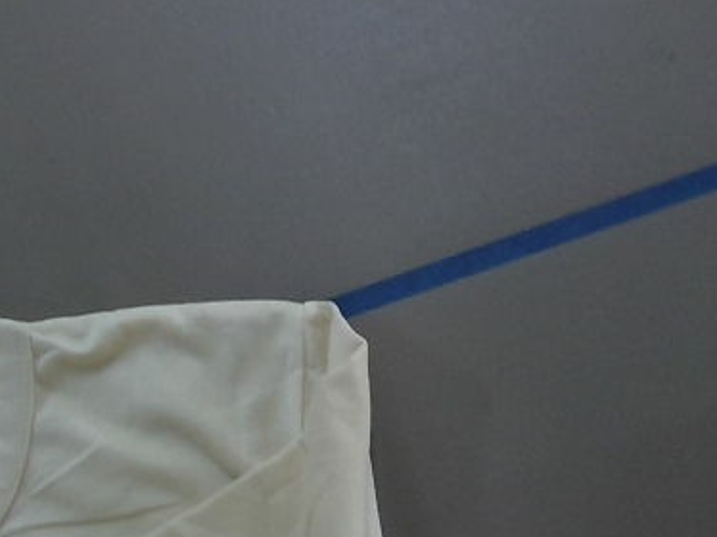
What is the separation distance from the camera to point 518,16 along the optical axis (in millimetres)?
381

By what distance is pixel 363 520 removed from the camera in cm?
31.9

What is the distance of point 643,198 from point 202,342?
0.18 m

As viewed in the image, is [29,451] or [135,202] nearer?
[29,451]

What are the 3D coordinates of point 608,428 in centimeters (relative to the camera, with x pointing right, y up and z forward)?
(9.1, -5.9, 33.7)

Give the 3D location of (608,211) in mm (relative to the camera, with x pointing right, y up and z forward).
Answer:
(96, 22, 358)

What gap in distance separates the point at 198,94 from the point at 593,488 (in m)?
0.22

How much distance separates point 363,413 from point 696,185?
6.16 inches

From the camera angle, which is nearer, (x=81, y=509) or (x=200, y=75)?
(x=81, y=509)

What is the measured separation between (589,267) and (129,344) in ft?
0.60

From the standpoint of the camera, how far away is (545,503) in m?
0.33

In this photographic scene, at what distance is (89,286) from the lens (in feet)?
1.18

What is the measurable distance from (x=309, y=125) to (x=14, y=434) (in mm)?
174

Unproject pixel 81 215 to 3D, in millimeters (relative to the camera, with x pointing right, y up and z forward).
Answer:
(-117, 22, 366)

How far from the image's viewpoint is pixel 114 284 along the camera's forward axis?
0.36m

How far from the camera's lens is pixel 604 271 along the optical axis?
1.154 ft

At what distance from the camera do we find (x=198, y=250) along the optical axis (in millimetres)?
360

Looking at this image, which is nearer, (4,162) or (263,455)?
(263,455)

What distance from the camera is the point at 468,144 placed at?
36.7cm

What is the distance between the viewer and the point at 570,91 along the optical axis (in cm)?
37.1

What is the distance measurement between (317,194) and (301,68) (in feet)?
0.19
